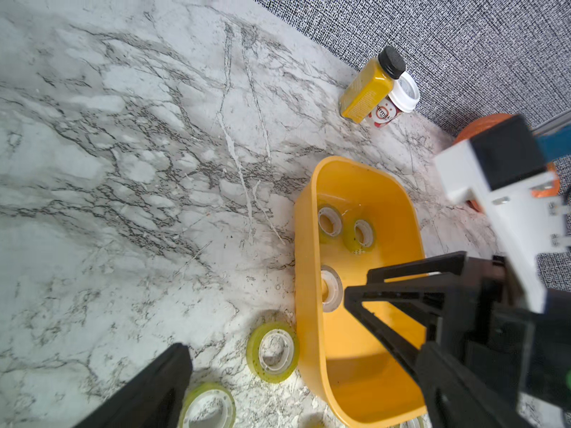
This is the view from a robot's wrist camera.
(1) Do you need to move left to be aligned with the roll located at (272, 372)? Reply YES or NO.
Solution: YES.
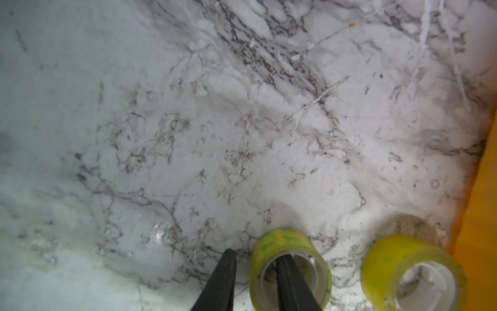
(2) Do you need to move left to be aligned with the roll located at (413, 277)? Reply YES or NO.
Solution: NO.
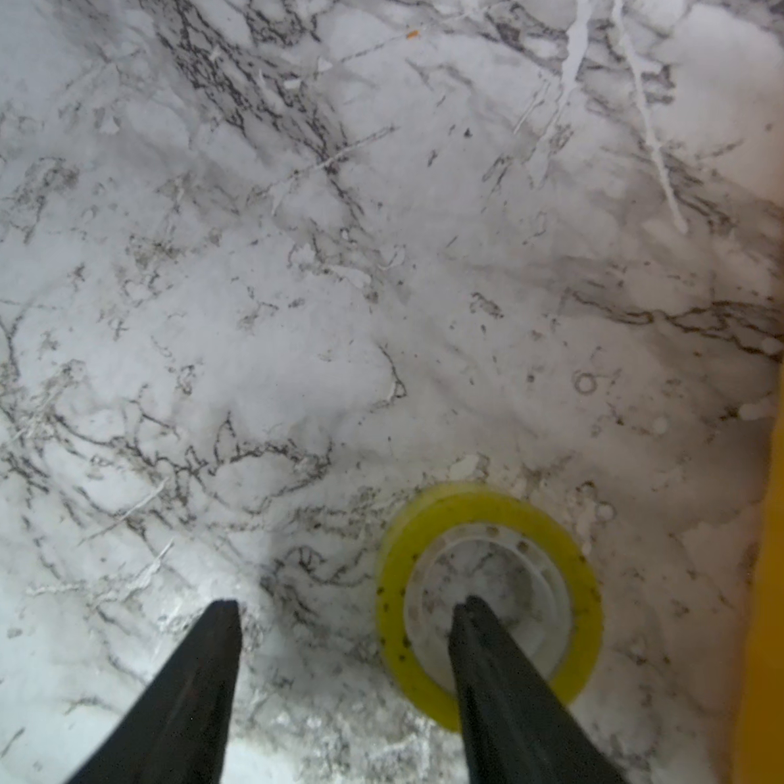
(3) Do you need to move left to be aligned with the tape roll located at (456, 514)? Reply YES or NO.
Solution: NO.
